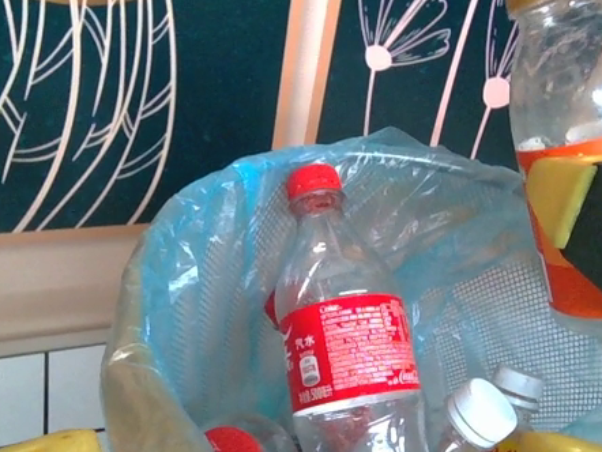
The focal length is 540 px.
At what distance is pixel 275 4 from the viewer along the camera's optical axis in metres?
0.44

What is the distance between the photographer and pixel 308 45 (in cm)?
46.6

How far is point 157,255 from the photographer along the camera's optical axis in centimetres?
22.3

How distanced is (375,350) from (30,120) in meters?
0.34

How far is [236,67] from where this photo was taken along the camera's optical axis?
1.497 feet

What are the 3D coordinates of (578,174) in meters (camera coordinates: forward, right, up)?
(0.197, 0.101, 0.019)

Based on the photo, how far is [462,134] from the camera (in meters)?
0.58

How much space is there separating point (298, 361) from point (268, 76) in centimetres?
29.7

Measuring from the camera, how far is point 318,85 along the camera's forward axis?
0.49 m

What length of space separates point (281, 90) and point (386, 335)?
0.985 feet

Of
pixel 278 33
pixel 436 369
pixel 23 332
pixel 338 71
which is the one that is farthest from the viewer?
pixel 23 332

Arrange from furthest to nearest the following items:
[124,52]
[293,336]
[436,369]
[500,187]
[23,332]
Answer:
1. [23,332]
2. [124,52]
3. [436,369]
4. [500,187]
5. [293,336]

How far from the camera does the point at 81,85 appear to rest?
1.390 ft

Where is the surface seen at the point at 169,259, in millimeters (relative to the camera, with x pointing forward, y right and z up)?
(234, -57, -15)

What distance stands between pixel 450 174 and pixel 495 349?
0.374 feet

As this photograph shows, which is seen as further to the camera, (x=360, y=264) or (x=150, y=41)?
(x=150, y=41)

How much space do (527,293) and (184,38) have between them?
31.4cm

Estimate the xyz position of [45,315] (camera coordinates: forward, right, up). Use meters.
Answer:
(0.536, -0.258, -0.090)

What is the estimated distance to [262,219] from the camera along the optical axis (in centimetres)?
30.7

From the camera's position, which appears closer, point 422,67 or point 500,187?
point 500,187

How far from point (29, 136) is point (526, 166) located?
0.38 meters

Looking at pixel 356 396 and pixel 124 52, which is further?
pixel 124 52

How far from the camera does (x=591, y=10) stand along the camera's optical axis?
20.7 cm
